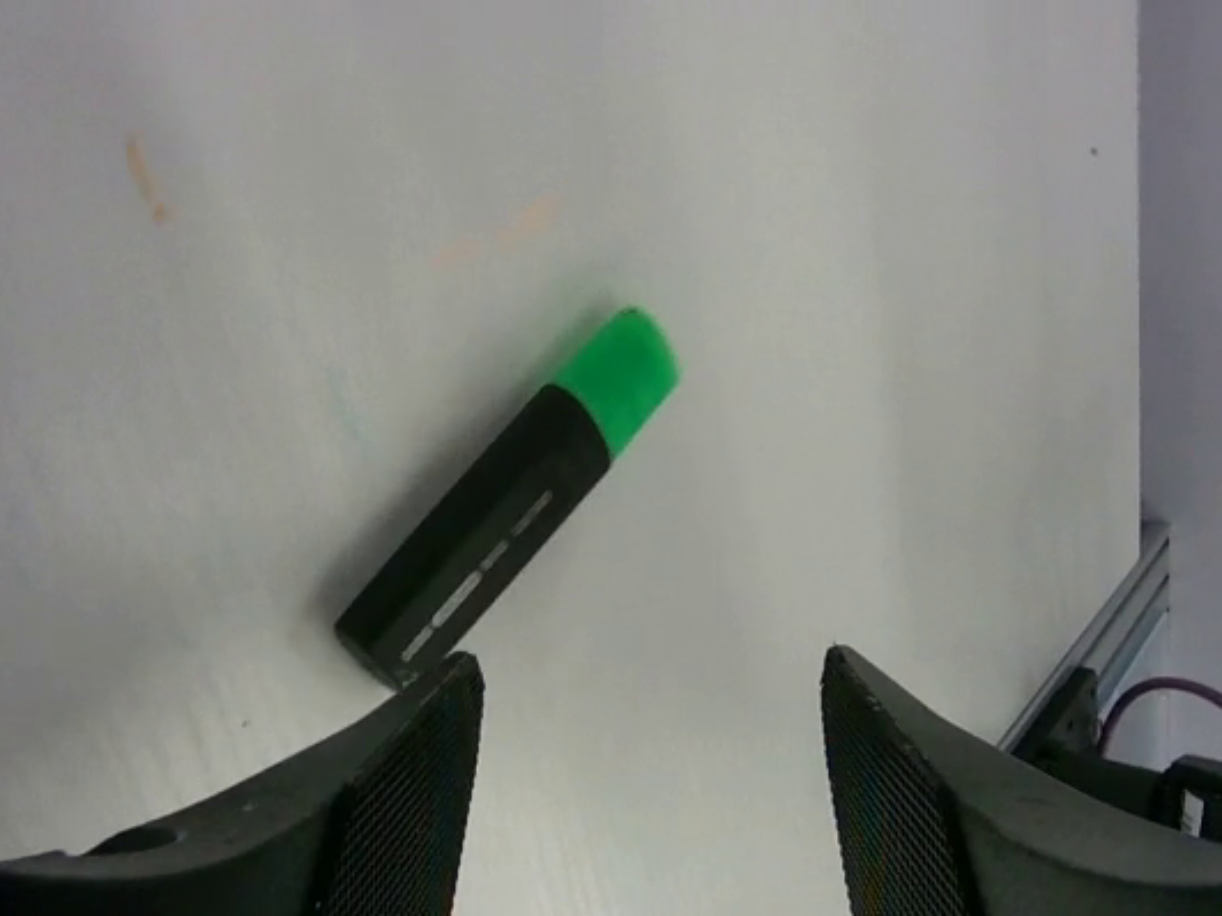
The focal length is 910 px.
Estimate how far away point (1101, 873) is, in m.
0.060
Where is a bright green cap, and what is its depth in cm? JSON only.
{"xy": [624, 373], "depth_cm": 21.5}
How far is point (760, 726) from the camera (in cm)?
29.9
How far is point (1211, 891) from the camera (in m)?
0.044
